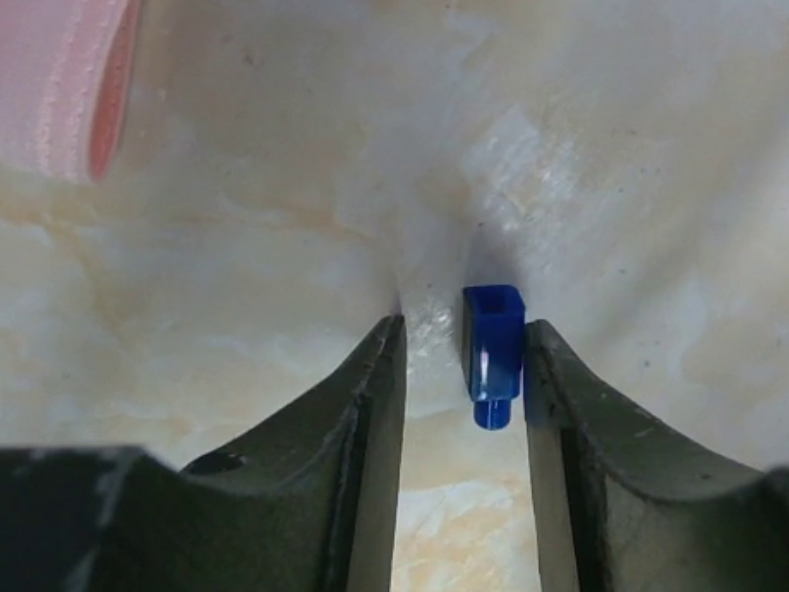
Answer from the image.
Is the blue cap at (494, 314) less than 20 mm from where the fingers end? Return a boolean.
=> true
